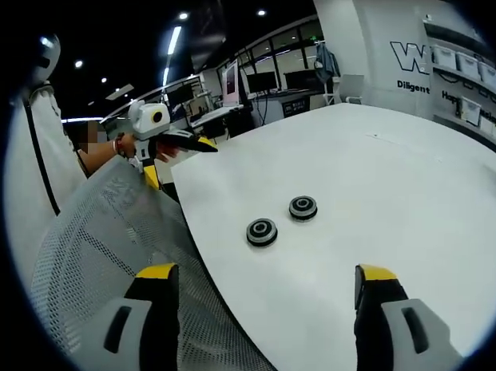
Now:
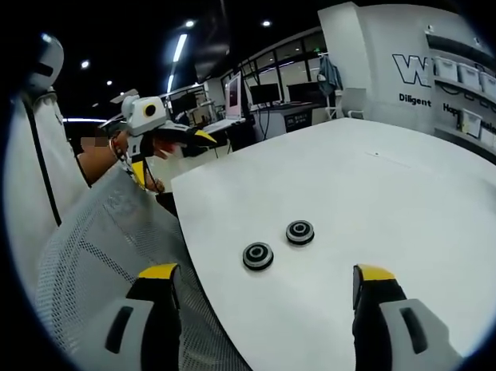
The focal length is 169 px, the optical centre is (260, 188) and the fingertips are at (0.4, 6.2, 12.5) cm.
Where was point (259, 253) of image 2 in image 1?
[262, 228]
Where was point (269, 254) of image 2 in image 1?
[273, 230]
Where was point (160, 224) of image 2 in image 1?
[162, 212]
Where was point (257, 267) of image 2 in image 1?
[261, 243]
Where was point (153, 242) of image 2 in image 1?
[156, 233]
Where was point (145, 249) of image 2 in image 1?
[148, 239]
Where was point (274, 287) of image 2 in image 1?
[279, 263]
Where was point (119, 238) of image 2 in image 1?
[119, 230]
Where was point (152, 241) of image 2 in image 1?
[155, 231]
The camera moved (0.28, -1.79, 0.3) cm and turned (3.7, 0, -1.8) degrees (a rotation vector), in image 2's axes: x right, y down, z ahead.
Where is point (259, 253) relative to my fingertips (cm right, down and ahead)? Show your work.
Match in image 1: (262, 228)
Lens distortion: too large to triangulate
Estimated depth ≈ 22.4 cm
Right of the camera ≈ -0.3 cm
Down from the camera ≈ 9.1 cm
Offset = (right, down, depth) - fingertips = (-0.3, 9.1, 22.4) - (0.4, 6.2, 12.5) = (-0.7, 2.9, 9.9) cm
Between the fingers? no
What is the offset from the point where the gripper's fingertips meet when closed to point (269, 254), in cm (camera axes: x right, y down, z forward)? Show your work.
Match in image 1: (273, 230)
Lens distortion: too large to triangulate
Estimated depth ≈ 21.9 cm
Right of the camera ≈ 1.2 cm
Down from the camera ≈ 9.2 cm
Offset = (right, down, depth) - fingertips = (1.2, 9.2, 21.9) - (0.4, 6.2, 12.5) = (0.8, 3.0, 9.4) cm
Between the fingers? no
